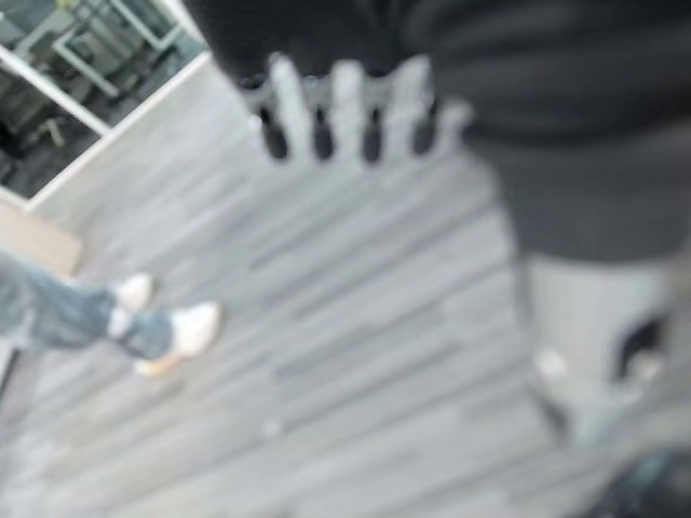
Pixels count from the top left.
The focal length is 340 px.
Which is farther out, pixel <67, 236> or pixel <543, 50>?
=> The more distant is pixel <67, 236>.
Give me the depth of pixel <620, 445>. Roughly is fine.
=> Maybe 352 millimeters.
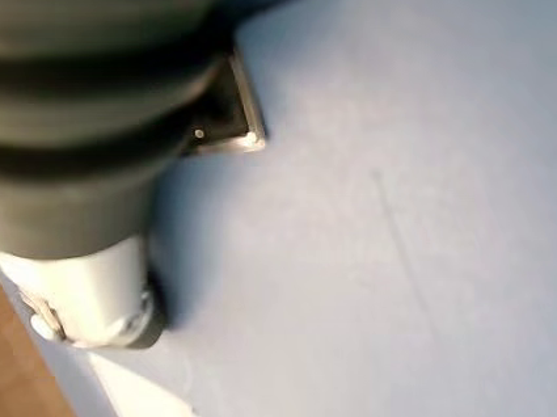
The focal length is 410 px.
Which is farther out, pixel <509, 176> or pixel <223, 282>?
=> The more distant is pixel <223, 282>.
Give me the depth of pixel <241, 45>. Roughly is fine.
=> Maybe 86 millimeters.
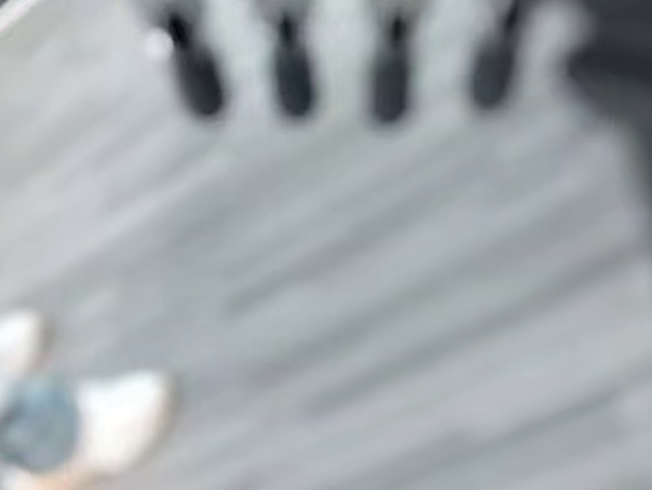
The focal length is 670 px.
Which is farther out, pixel <644, 155> or pixel <180, 144>?
=> The more distant is pixel <180, 144>.
Give me the depth of pixel <178, 245>. Roughly is fine.
=> Maybe 927 millimeters.
